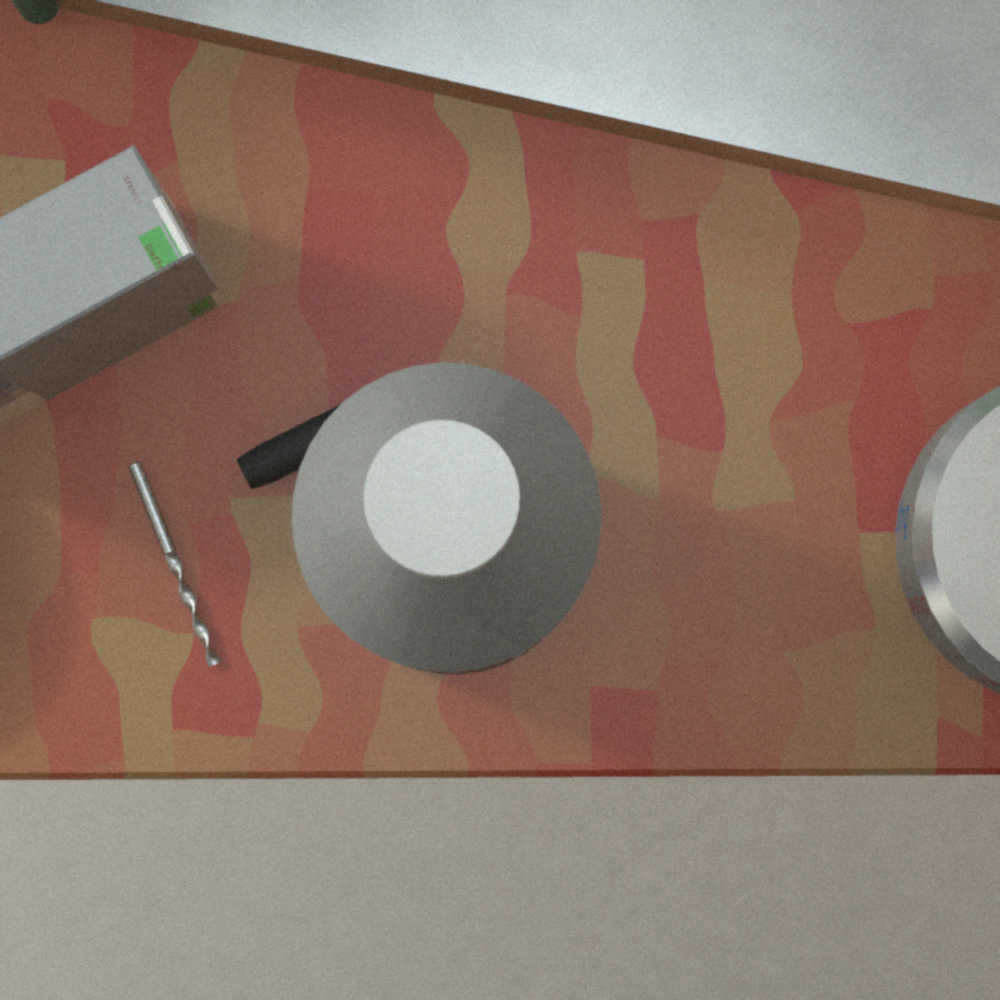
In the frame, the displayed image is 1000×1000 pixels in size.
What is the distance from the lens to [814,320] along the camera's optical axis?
635mm

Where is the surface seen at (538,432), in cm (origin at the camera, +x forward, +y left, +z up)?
(50.4, -0.8, 1.4)

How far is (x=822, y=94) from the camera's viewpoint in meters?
0.622

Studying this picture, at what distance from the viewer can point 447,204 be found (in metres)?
0.637

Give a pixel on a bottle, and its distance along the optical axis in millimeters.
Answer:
(446, 517), 464 millimeters

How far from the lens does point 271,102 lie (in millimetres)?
639

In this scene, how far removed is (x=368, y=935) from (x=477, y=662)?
0.864 m

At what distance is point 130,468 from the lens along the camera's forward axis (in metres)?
0.628

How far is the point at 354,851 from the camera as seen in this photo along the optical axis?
1350mm

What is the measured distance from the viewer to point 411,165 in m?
0.638

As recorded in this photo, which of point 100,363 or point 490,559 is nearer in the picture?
point 490,559

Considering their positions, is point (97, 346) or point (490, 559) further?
point (97, 346)

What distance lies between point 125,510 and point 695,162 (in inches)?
6.91

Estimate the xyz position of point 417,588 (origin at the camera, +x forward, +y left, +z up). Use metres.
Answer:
(0.488, 0.017, -0.018)

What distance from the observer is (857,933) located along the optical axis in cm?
134.7

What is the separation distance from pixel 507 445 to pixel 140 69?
205mm

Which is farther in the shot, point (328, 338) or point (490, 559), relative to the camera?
point (328, 338)

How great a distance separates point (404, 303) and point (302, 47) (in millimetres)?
71
